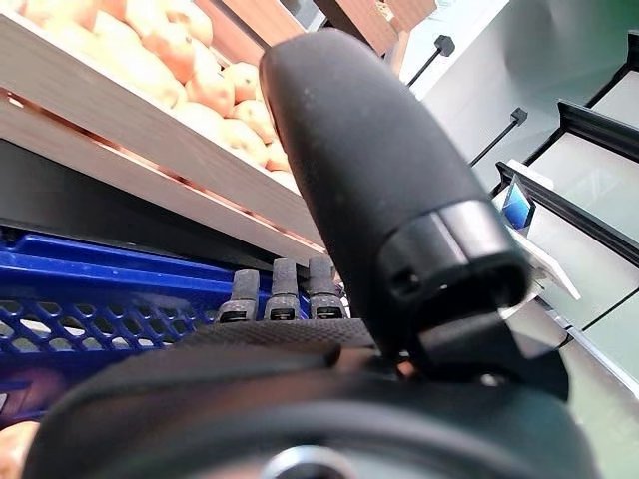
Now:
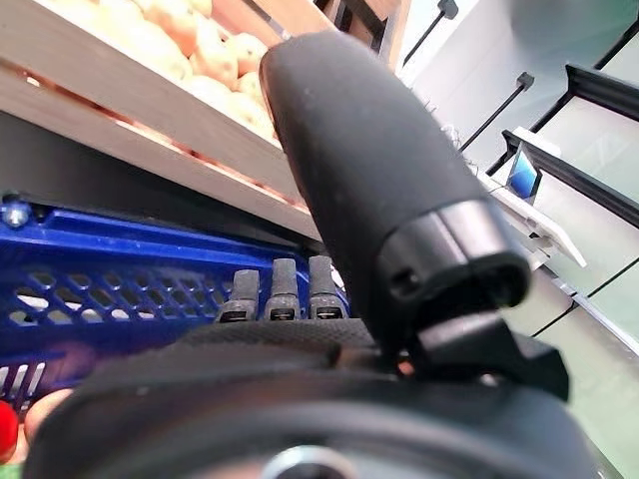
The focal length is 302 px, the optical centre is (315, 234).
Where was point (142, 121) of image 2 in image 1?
[128, 146]
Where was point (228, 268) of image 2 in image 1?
[211, 296]
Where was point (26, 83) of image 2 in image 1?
[9, 104]
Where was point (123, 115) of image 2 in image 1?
[109, 140]
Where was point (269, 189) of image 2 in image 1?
[258, 216]
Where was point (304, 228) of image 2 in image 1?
[294, 255]
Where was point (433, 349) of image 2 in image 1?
on the gripper
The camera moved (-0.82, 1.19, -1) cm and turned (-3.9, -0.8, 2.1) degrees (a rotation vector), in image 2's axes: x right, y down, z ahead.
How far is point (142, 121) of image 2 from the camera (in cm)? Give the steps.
Same point in image 1: (128, 146)
Lens distortion: small
Without the rotation = (128, 146) rotated by (3.9, 0.8, -2.1) degrees = (126, 131)
Shift in x = 126 − 142 = -16 px
Pixels from centre = 126 − 315 = -189 px
Depth = (focal length × move right − pixels from centre × move ahead) ÷ shift = (302 × (-0.82) − (-189) × (-1)) ÷ (-16) = (-247.64 − 189) ÷ (-16) = -436.64 ÷ (-16) = 27.3 cm
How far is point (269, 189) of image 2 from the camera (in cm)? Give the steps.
Same point in image 1: (258, 216)
Lens distortion: small
Without the rotation = (258, 216) rotated by (3.9, 0.8, -2.1) degrees = (261, 197)
Shift in x = 261 − 269 = -8 px, too small to triangulate
Estimated depth ≈ 37.7 cm
